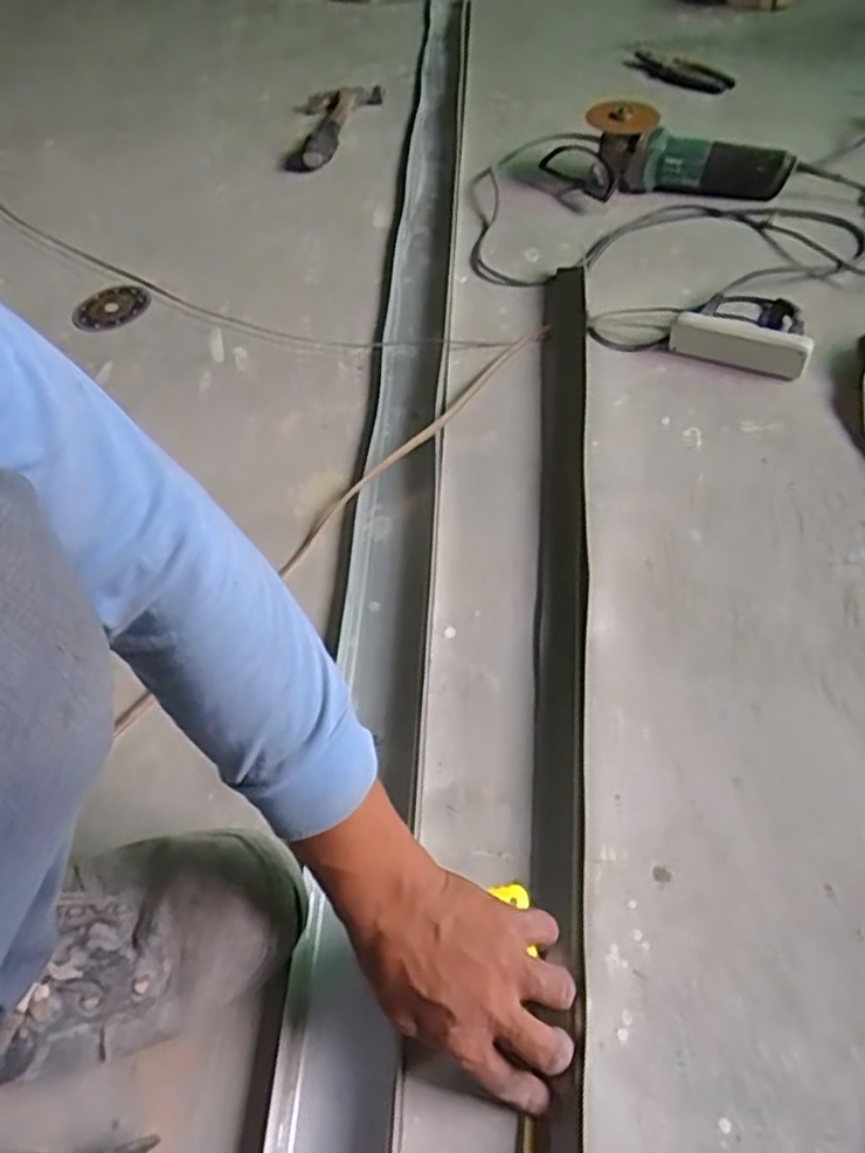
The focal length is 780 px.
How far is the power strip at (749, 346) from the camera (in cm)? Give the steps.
Edge pixels: (671, 327), (808, 361)
Real size ~ 16.1 cm
Size in the image = sqrt((808 - 671)**2 + (361 - 327)**2) = 141 px
Depth = focal length * real size / size in the image = 780 * 16.1 / 141 = 89.1 cm
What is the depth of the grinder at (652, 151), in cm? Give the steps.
Edge pixels: (538, 164), (797, 164)
Real size ~ 38.4 cm
Size in the image = 797 - 538 = 259 px
Depth = focal length * real size / size in the image = 780 * 38.4 / 259 = 115.6 cm
